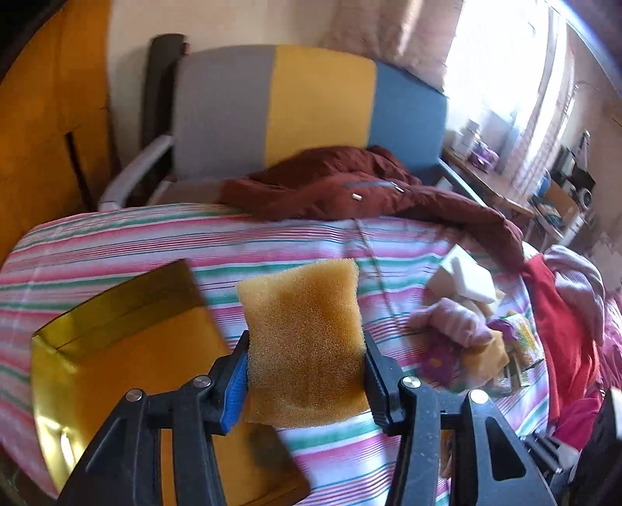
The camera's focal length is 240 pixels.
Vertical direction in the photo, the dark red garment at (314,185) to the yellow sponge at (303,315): down.
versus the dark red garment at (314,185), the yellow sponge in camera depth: closer
